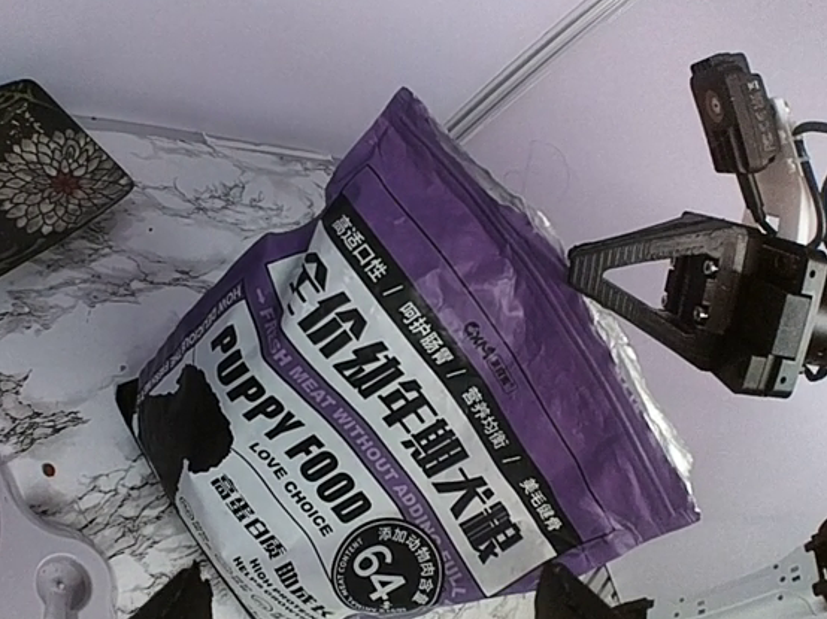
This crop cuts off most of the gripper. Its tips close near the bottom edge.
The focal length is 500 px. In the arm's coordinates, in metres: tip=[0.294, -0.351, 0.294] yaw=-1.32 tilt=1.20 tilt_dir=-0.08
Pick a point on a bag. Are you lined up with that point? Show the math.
Bag: pixel (390, 419)
Where the gripper would land, going straight down: (102, 616)
Gap right in the picture ≈ 0.087 m
Gap up in the picture ≈ 0.105 m
Picture right, in the arm's axes = (cos(yaw), sin(yaw)) = (cos(-1.32), sin(-1.32)) = (0.248, -0.969)
Picture up, in the arm's axes = (-sin(yaw), cos(yaw)) = (0.969, 0.248)
Move = gap right × picture right + gap up × picture up = 0.087 × (0.248, -0.969) + 0.105 × (0.969, 0.248) = (0.123, -0.058) m
Goal = tip + move = (0.294, -0.351) + (0.123, -0.058) = (0.417, -0.409) m
Distance to move = √(0.123² + (-0.058)²) = 0.136 m
Lined up (within 0.02 m)? 0.136 ≥ 0.02, so no
